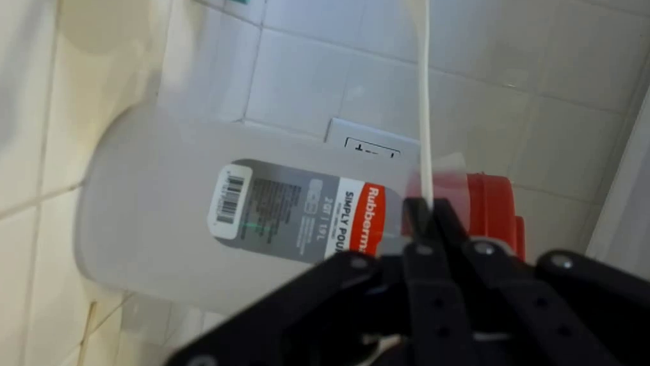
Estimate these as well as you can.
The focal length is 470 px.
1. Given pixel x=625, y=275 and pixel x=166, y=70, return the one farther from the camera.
Pixel x=166, y=70.
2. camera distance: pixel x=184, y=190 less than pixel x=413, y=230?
No
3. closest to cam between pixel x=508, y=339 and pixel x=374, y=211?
Pixel x=508, y=339, it seems.
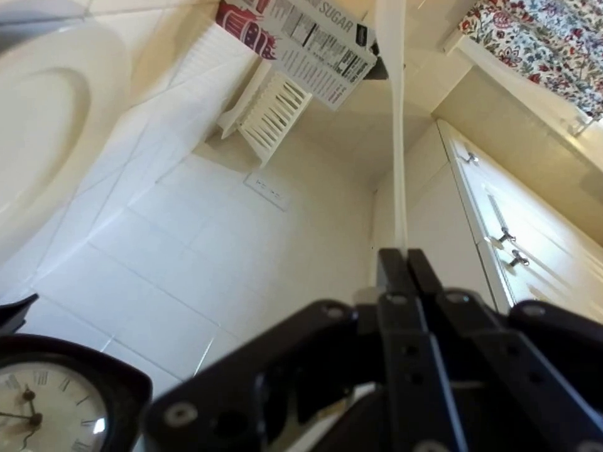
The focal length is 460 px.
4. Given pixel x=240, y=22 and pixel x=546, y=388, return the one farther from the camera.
Pixel x=240, y=22.
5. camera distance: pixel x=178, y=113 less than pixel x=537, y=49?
Yes
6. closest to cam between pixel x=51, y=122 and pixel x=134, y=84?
Pixel x=51, y=122, it seems.
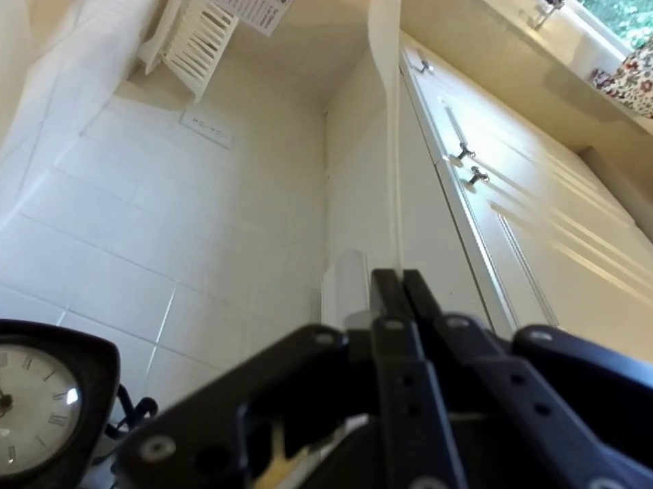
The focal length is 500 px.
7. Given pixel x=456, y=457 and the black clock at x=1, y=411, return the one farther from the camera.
The black clock at x=1, y=411.
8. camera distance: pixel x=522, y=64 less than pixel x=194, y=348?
No
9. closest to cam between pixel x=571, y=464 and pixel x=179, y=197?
Pixel x=571, y=464, it seems.
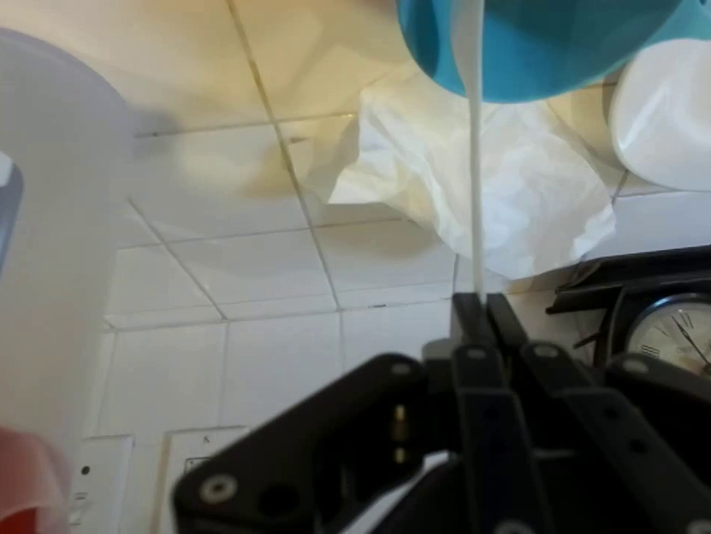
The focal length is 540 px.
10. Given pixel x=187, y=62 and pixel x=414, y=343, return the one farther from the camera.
Pixel x=414, y=343.
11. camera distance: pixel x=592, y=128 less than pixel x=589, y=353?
Yes
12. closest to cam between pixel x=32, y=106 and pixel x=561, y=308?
Pixel x=32, y=106, it seems.
